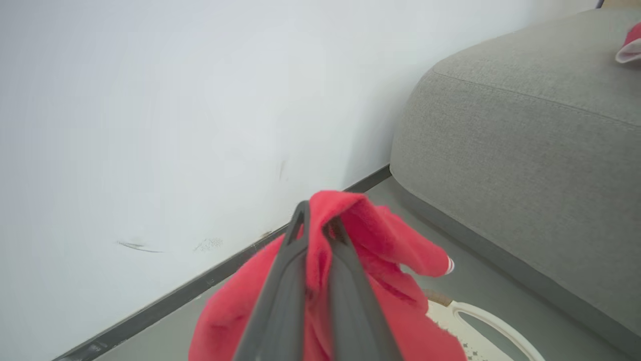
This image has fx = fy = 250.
| distance from camera to pixel (503, 119) | 302 mm. |
| camera range to pixel (66, 256) | 298 mm. |
| sensor-to-pixel (330, 161) distance | 503 mm. |
| measured depth of pixel (346, 121) | 471 mm. |
| pixel (387, 186) z-depth | 618 mm. |
